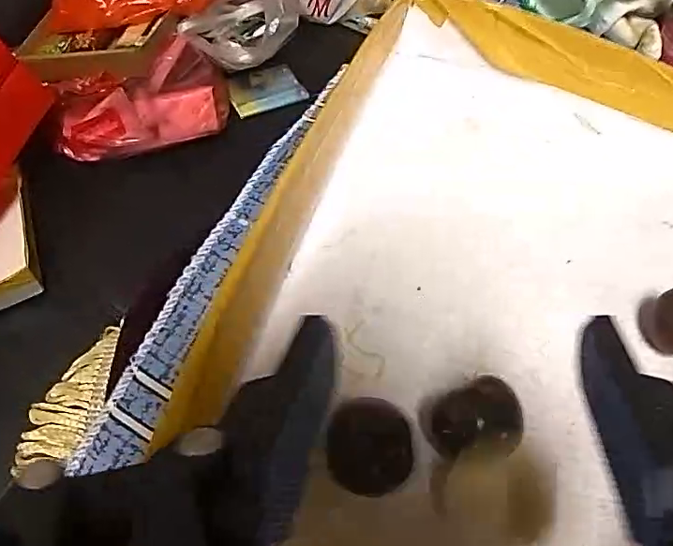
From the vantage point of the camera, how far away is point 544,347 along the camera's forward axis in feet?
0.645

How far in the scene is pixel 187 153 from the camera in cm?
68.5

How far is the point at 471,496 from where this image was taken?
0.165m

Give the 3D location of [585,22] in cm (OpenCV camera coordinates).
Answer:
(14.5, -14.7, 29.5)

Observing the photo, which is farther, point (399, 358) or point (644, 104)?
point (644, 104)

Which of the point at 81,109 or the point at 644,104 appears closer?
the point at 644,104

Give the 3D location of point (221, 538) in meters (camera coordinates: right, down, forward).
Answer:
(-0.018, 0.038, 0.075)

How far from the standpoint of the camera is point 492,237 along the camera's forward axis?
0.223 meters

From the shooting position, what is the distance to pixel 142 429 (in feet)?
0.522

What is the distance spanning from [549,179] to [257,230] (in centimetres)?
14.4

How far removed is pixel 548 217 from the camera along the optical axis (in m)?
0.231

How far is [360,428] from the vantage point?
0.557 feet

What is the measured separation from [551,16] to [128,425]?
0.317 meters

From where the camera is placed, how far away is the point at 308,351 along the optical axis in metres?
0.111

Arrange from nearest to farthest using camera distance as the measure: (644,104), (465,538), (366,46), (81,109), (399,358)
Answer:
(465,538) → (399,358) → (366,46) → (644,104) → (81,109)

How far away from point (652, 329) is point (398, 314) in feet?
0.316

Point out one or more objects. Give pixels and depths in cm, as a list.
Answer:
- dark round fruit (474, 416): 16.0 cm
- pale chunk (491, 486): 16.7 cm
- yellow-rimmed box (604, 60): 25.2 cm

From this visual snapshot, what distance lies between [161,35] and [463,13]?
0.477 metres
